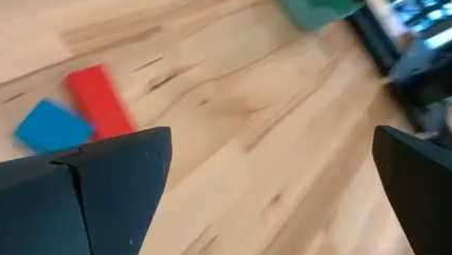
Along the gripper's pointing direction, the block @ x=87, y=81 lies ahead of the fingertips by 14.4cm.
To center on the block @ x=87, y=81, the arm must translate left.
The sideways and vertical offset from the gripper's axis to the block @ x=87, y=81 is 12.7cm left and 3.0cm down.
